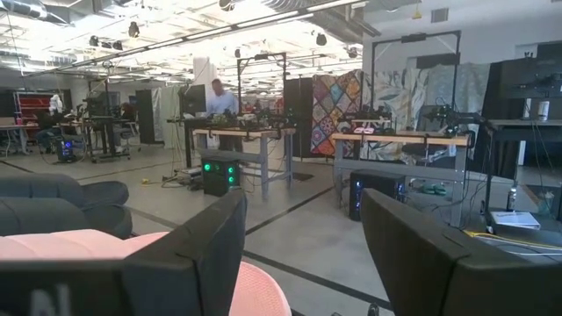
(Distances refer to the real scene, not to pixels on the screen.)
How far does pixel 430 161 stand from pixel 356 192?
0.79m

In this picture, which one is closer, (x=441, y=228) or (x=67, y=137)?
(x=441, y=228)

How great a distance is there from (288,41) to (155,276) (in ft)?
16.61

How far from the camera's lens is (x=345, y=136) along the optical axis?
295.3 cm

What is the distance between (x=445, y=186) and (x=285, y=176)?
1.91 meters

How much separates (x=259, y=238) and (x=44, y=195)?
2324 millimetres

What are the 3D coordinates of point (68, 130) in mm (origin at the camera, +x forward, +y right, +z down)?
(4787, -3556, -439)

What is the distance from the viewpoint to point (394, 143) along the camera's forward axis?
3.00 metres

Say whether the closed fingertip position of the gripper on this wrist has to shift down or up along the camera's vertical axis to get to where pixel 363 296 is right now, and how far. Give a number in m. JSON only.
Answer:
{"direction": "down", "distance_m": 0.837}

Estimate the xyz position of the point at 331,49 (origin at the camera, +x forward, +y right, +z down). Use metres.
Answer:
(4.798, 0.880, -1.793)

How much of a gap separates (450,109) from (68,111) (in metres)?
5.56

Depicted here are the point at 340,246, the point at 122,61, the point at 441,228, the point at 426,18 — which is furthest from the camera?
the point at 122,61

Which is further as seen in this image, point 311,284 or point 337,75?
point 337,75

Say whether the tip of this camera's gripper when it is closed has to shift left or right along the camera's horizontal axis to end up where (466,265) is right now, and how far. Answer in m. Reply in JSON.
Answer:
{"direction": "right", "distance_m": 0.027}

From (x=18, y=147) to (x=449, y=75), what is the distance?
6.45m

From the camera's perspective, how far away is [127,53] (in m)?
4.69

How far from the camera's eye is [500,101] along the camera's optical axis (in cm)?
254.0

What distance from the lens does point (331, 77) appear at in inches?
205.98

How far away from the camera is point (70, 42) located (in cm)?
454.5

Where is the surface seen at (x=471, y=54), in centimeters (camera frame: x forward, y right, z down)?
(394.7, 267.1, -141.2)

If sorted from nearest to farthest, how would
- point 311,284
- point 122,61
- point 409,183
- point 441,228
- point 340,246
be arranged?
1. point 441,228
2. point 311,284
3. point 340,246
4. point 409,183
5. point 122,61

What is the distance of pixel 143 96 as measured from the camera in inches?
194.95

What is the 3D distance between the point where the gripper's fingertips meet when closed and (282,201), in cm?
333.3

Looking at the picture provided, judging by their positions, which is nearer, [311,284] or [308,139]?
[311,284]

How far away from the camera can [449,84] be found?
303.6 cm

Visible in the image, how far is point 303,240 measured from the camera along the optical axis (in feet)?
8.08

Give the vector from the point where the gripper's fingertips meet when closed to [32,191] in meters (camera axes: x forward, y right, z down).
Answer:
(0.172, -0.254, 0.017)
